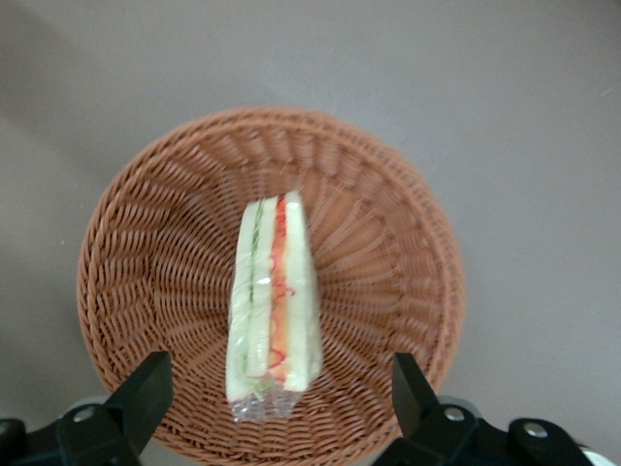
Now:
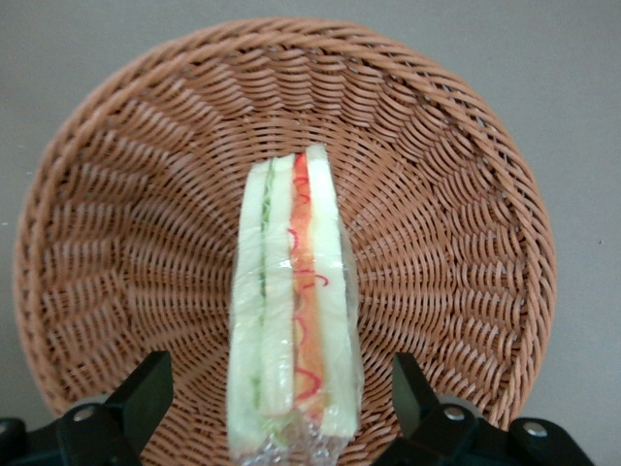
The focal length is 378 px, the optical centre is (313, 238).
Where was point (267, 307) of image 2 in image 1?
[253, 309]
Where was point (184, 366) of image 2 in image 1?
[196, 351]
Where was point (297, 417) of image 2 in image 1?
[268, 379]
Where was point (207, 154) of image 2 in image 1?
[214, 194]
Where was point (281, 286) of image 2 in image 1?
[263, 295]
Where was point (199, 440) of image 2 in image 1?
[206, 406]
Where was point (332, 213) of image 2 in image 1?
[301, 244]
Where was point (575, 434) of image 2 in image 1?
[497, 409]
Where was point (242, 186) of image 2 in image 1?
[239, 219]
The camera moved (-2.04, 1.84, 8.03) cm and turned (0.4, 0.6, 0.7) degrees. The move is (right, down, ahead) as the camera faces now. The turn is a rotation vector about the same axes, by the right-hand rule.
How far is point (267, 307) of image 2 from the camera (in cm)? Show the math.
Same point in image 1: (253, 309)
Lens distortion: small
Corrected for the turn = (253, 309) rotated by (-0.4, -0.6, -0.7) degrees = (250, 313)
Parallax in x = 250 - 267 = -17 px
Pixels from centre = 250 - 313 = -63 px
Depth = (focal length * move right - pixels from centre * move ahead) / parallax = (378 * (-2.04) - (-63) * 8.03) / (-17) = (-771.12 - (-505.89)) / (-17) = -265.23 / (-17) = 15.6 cm
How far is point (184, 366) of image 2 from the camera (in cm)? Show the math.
Same point in image 1: (196, 351)
Lens distortion: small
Corrected for the turn = (196, 351) rotated by (-0.4, -0.6, -0.7) degrees = (193, 356)
Parallax in y = 356 - 366 = -10 px
Pixels from centre = 356 - 238 = 118 px
Depth = (focal length * move down - pixels from centre * move ahead) / parallax = (378 * 1.84 - 118 * 8.03) / (-10) = (695.52 - 947.54) / (-10) = -252.02 / (-10) = 25.2 cm
